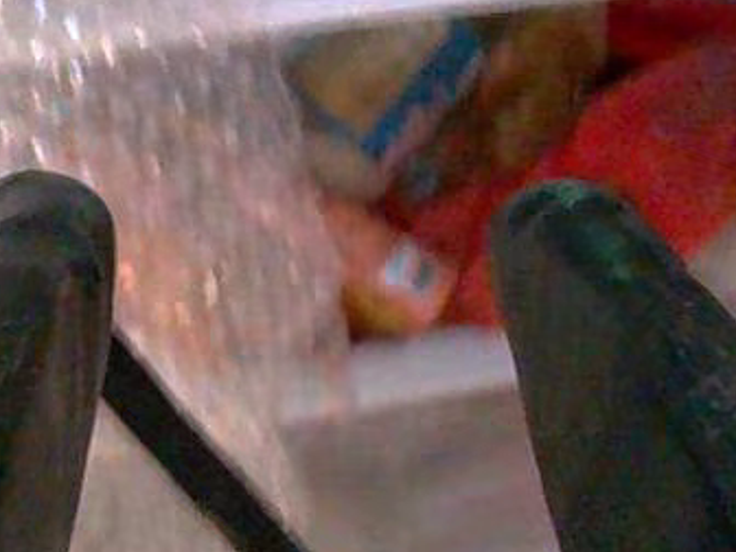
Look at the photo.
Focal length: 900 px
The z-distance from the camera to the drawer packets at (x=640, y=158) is 43.6 centimetres.
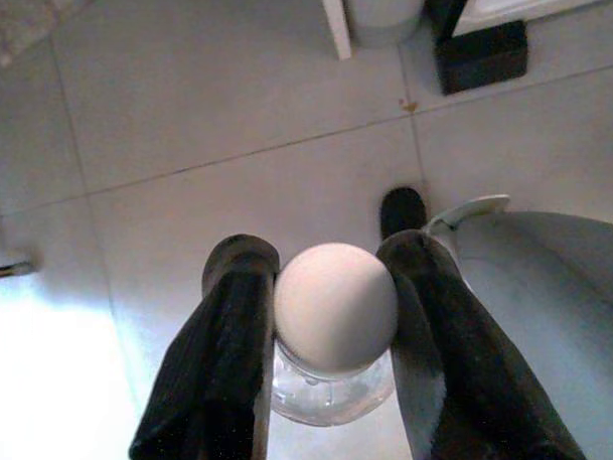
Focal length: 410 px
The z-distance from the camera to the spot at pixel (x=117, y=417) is 77.6 centimetres.
